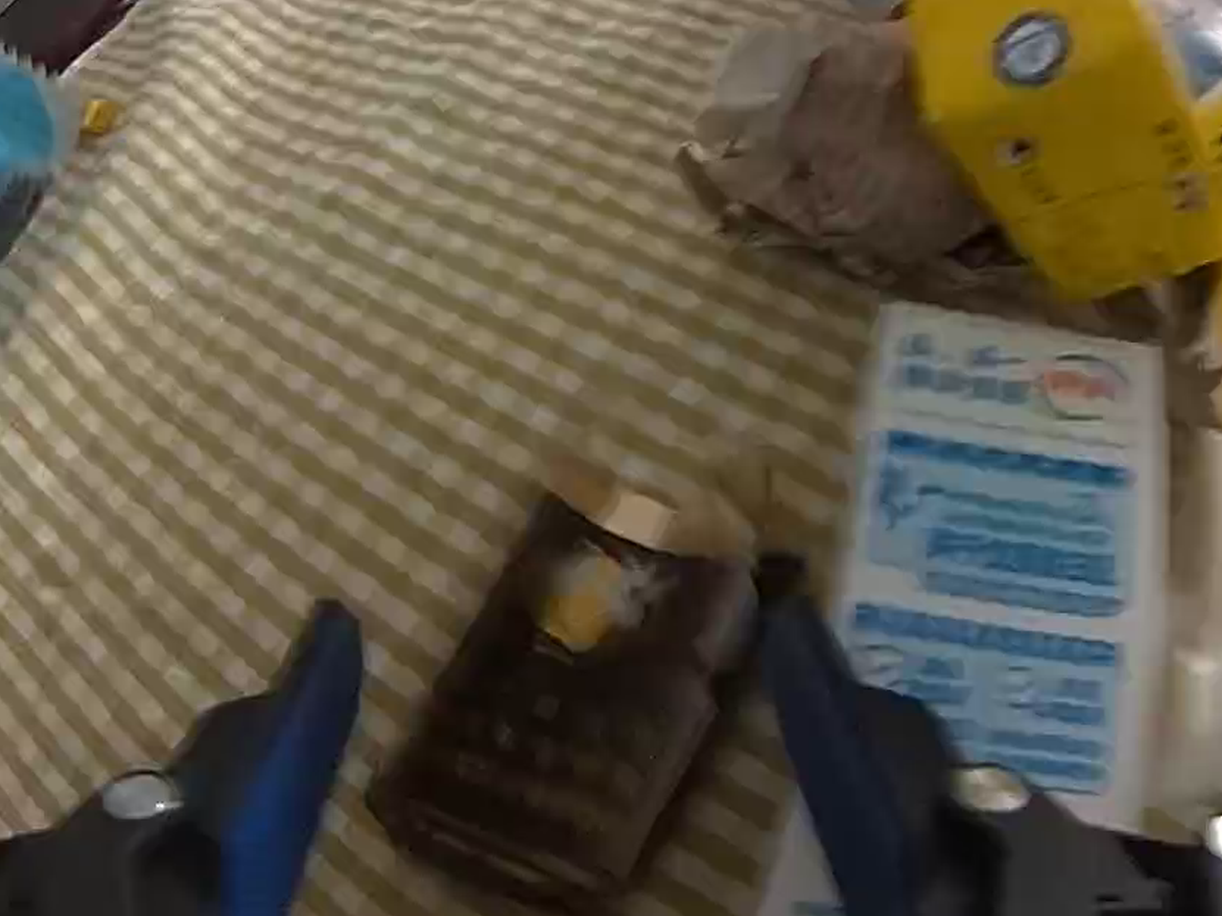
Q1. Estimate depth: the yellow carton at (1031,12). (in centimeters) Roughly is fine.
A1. 11 cm from the camera.

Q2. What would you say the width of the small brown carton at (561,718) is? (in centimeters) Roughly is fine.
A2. 5 cm or so.

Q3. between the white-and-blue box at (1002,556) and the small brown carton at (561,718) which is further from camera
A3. I think the small brown carton.

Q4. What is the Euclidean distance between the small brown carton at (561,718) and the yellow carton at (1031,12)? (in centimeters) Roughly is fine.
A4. That's roughly 13 cm.

